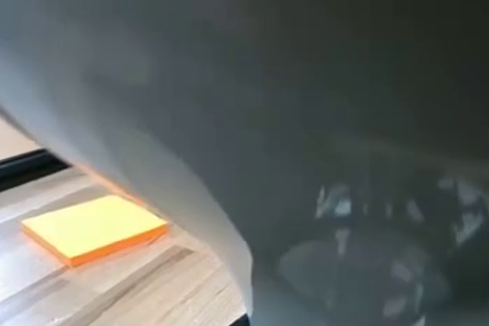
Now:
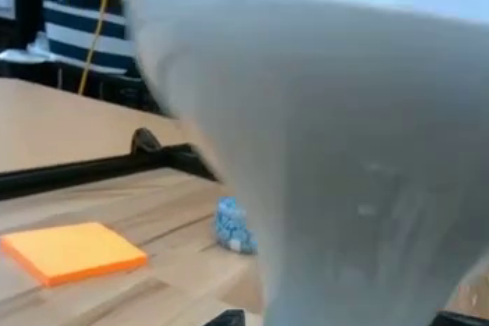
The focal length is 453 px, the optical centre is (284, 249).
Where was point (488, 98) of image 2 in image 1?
out of view
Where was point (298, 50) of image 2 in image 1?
out of view
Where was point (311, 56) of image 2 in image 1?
out of view
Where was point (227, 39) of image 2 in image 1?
out of view
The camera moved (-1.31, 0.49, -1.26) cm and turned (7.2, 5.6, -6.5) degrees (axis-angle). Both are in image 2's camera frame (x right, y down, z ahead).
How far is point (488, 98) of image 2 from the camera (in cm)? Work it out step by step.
Match in image 1: out of view, so can't triangulate
Depth by eye ~ 5.0 cm
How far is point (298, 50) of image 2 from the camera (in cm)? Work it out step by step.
Match in image 1: out of view, so can't triangulate
Depth by eye ~ 5.0 cm
